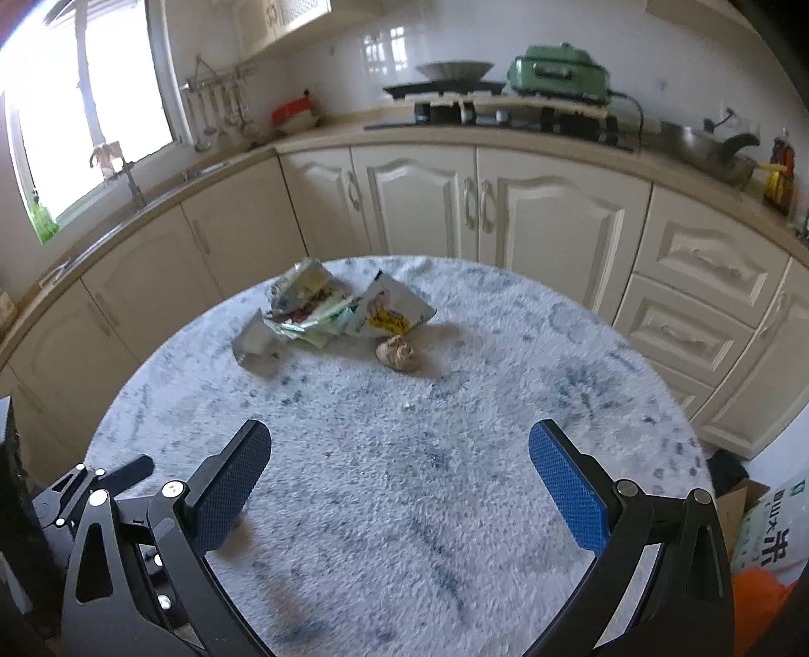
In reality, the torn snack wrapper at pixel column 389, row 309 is 0.047 m wide.
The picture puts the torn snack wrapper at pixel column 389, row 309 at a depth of 0.250 m.
